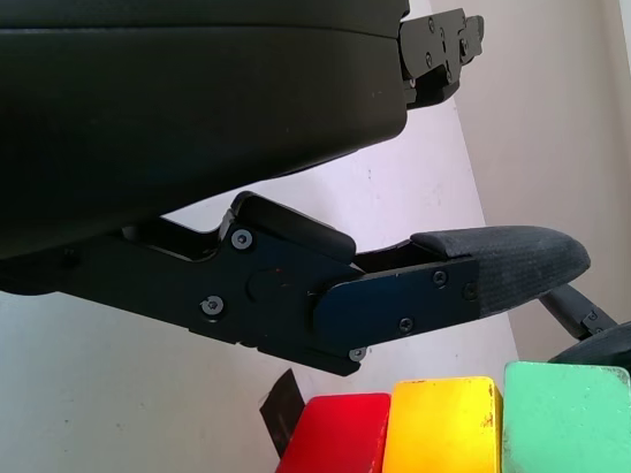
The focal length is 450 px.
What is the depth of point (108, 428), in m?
0.138
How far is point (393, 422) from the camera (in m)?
0.186
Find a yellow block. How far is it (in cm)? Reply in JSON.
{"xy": [443, 436], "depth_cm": 17.5}
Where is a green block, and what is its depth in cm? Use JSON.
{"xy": [554, 465], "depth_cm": 15.8}
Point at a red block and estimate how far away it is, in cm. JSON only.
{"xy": [328, 472], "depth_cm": 18.0}
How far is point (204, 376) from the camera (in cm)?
16.9
